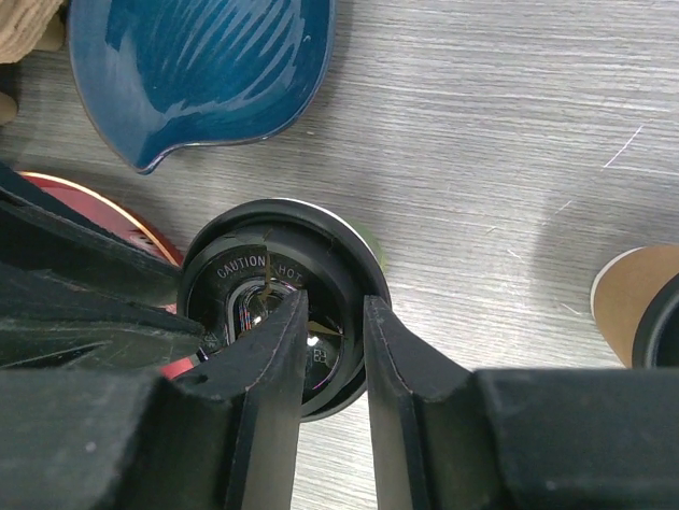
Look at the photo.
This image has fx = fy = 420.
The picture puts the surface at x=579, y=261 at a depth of 24 centimetres.
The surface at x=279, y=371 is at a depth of 8 centimetres.
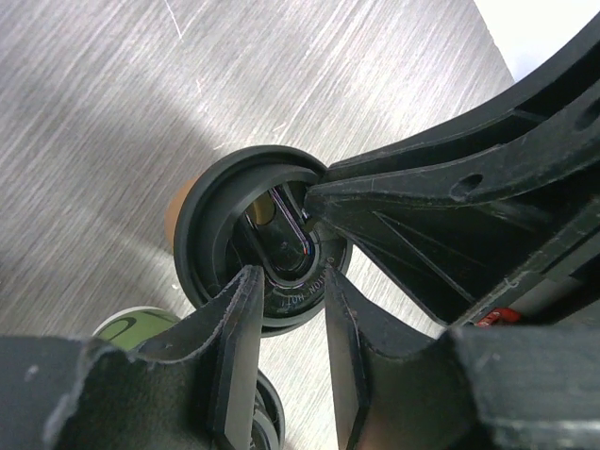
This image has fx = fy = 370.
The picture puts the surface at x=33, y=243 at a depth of 20 centimetres.
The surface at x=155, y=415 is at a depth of 5 centimetres.
